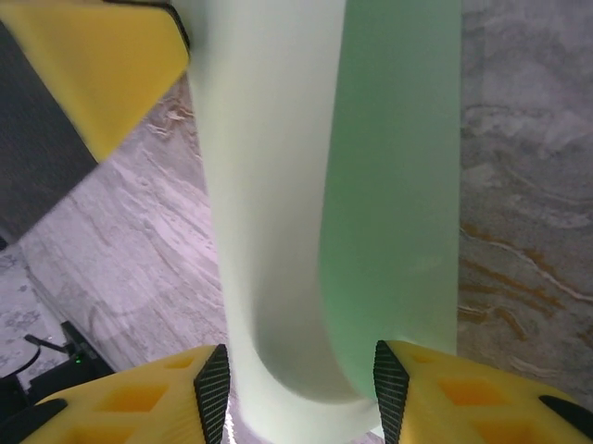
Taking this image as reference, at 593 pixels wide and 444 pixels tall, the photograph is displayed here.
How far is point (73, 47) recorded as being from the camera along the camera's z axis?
7.9cm

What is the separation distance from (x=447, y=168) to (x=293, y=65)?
0.160 feet

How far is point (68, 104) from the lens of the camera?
0.266 feet

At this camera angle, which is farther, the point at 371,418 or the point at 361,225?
the point at 371,418

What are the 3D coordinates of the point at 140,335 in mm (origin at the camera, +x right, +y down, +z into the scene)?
(-124, 89, 283)

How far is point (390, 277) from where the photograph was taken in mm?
98

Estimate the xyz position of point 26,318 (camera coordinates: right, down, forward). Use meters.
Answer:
(-0.496, 0.176, 0.654)

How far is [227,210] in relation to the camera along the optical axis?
13.9 cm

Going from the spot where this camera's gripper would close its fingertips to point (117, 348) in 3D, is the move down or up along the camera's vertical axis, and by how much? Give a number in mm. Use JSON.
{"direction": "down", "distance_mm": 88}

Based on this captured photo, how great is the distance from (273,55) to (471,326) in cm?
8.8

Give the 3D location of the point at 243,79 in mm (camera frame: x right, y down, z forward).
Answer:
(-17, -44, 111)

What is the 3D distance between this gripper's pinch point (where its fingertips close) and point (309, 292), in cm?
3.1

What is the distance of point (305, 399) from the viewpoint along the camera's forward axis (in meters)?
0.143

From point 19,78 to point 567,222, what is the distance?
0.113 m

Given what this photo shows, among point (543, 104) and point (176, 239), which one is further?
point (176, 239)

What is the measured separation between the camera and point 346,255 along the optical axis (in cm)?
10.6

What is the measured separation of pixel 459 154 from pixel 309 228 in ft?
0.165

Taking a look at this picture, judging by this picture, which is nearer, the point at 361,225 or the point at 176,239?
the point at 361,225

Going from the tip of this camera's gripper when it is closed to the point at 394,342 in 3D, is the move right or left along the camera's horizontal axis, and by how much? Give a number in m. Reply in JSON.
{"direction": "right", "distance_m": 0.022}

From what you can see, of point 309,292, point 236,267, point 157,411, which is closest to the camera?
point 157,411

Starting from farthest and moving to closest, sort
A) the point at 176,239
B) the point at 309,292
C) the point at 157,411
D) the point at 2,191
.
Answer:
the point at 176,239 → the point at 309,292 → the point at 2,191 → the point at 157,411

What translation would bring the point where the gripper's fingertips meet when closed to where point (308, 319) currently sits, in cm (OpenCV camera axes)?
(0.3, -0.1, 3.3)

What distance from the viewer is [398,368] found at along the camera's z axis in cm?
7.4

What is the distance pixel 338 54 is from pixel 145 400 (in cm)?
8.7

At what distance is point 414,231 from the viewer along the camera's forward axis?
0.291 feet

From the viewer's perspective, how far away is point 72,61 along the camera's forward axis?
0.262ft

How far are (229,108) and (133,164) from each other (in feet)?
0.300
